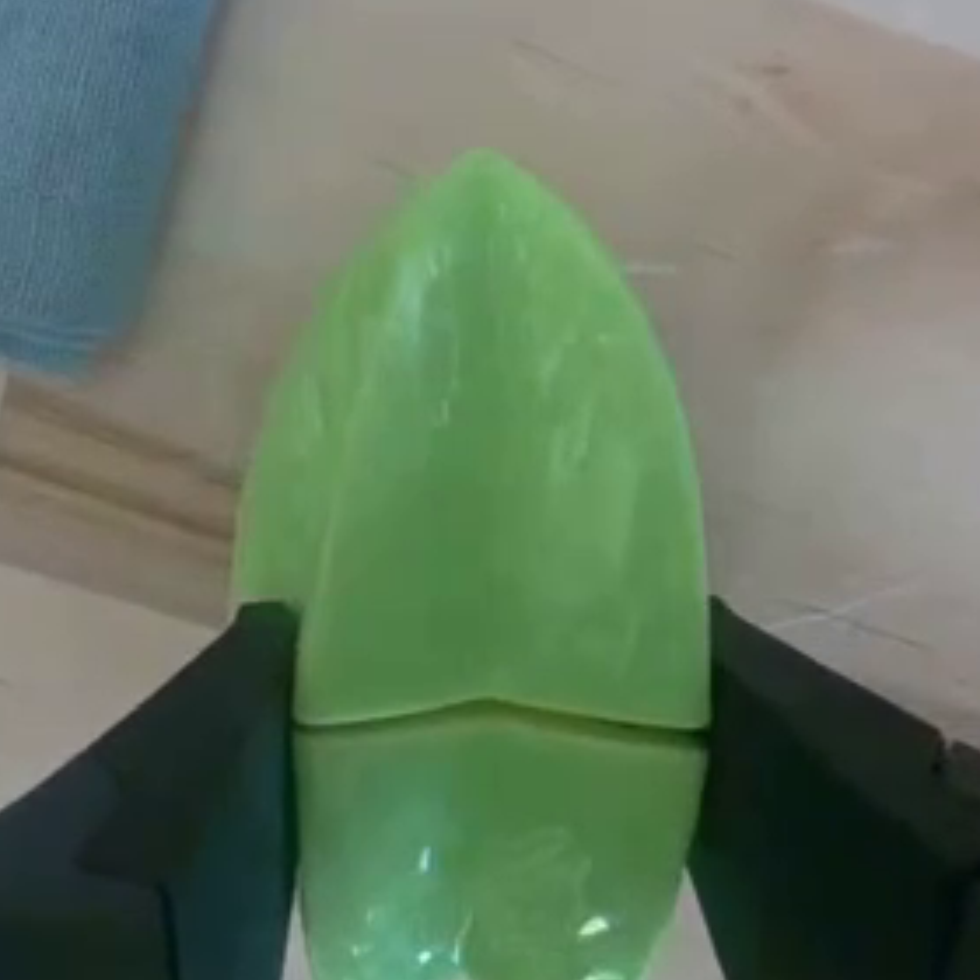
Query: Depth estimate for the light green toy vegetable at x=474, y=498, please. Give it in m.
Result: ~0.094 m.
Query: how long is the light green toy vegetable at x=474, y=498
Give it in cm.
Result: ~7.1 cm.
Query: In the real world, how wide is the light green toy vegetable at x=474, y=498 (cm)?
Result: ~4.3 cm.
